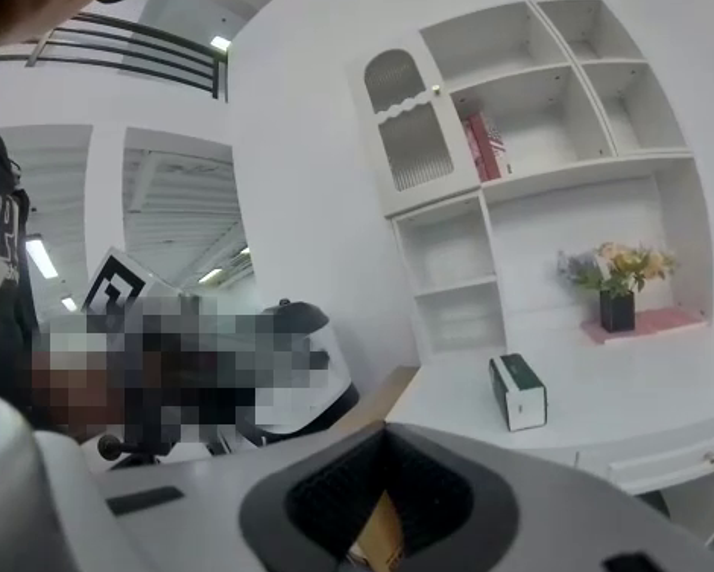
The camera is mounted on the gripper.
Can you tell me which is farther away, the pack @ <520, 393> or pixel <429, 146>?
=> pixel <429, 146>
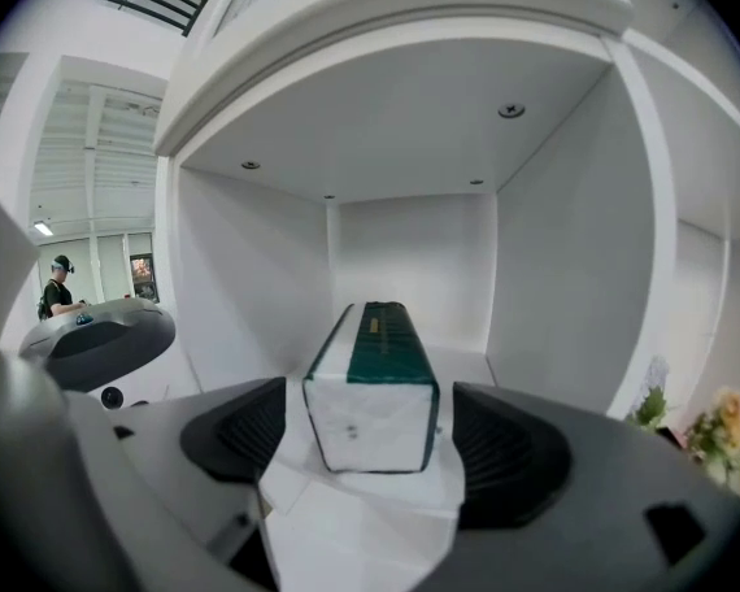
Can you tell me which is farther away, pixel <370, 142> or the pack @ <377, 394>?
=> pixel <370, 142>
